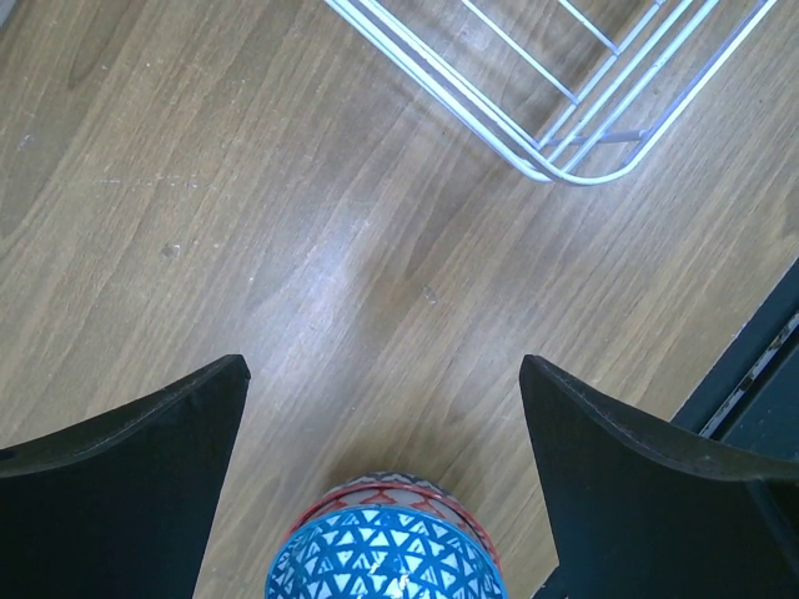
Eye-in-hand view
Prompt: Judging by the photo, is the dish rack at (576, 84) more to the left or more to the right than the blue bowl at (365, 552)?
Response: Right.

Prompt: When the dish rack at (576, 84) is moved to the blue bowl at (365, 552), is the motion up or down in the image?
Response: Down.

